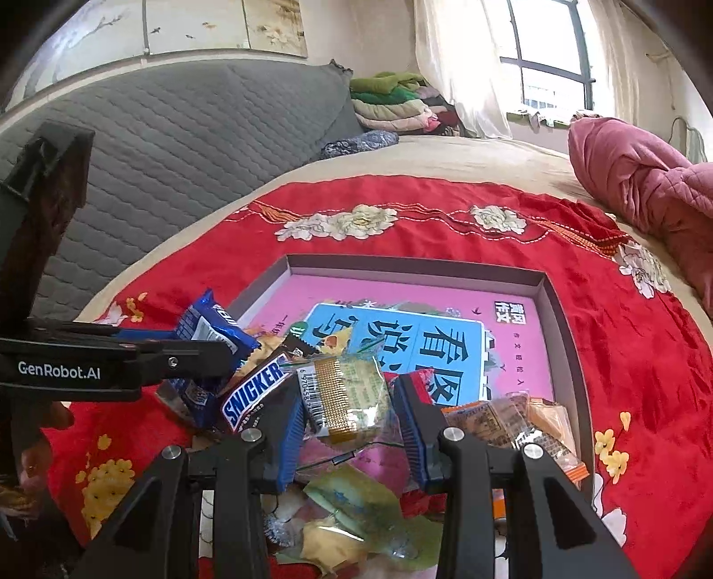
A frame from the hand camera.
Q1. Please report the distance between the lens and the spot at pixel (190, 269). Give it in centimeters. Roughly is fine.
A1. 39

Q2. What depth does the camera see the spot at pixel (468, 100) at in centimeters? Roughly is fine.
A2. 171

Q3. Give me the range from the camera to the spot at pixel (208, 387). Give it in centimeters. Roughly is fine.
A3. 13

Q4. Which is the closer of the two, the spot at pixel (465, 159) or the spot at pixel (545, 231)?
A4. spot at pixel (545, 231)

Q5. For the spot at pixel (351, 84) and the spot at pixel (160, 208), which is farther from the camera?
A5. spot at pixel (351, 84)

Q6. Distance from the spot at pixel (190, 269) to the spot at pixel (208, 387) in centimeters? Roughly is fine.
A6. 34

